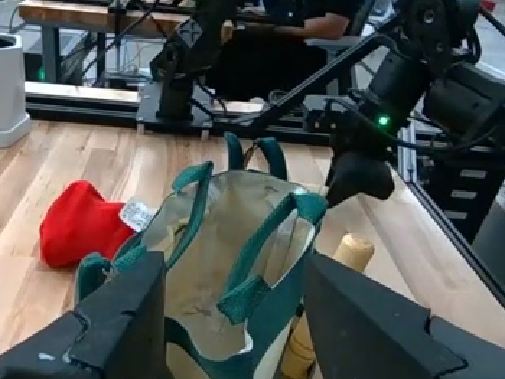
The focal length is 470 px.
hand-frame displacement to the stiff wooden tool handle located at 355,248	right by 6.9 cm; down by 4.5 cm; forward by 11.2 cm
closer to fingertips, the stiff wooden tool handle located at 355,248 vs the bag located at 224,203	the stiff wooden tool handle
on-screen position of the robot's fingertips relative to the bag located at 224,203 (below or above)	below
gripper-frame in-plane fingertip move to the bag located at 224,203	right by 1.2 cm; down by 6.6 cm
